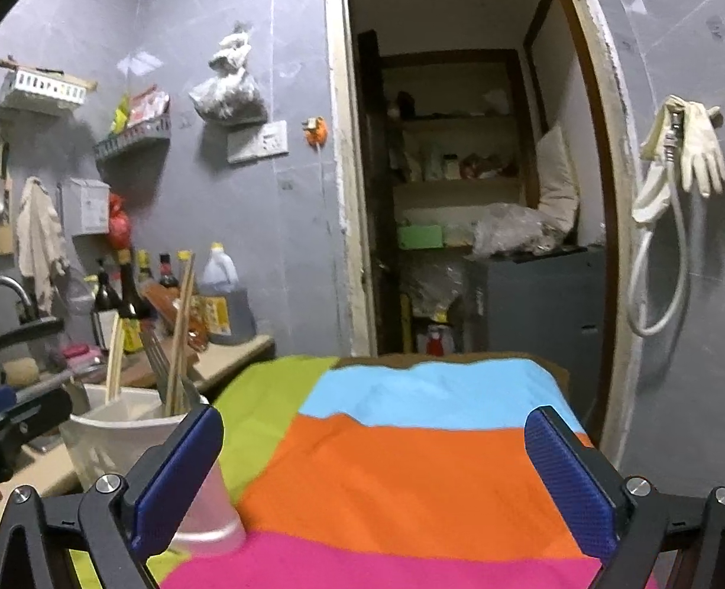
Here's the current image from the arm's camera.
How far away from the viewer does the spot at (416, 132) sit? Reply in plain English. Depth: 78.5 in.
Distance from camera to the spot at (672, 331): does it exceed 10 in? Return a boolean. True
In this picture, how far from the camera is the spot at (80, 307)? Reply in plain English. About 30.9 in from the camera.
